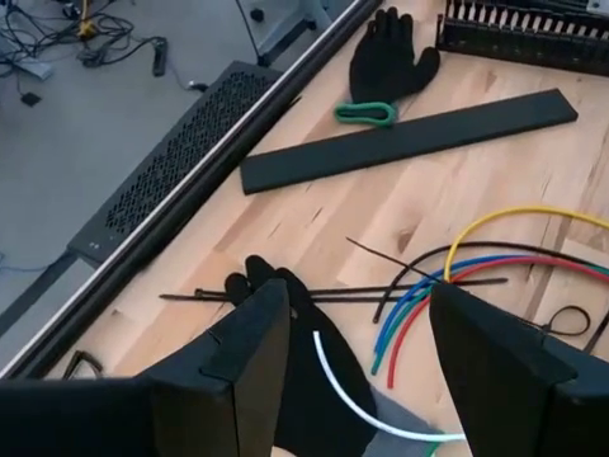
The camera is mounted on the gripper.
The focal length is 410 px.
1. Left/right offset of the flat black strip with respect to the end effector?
right 0.089 meters
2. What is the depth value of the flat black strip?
about 0.486 meters
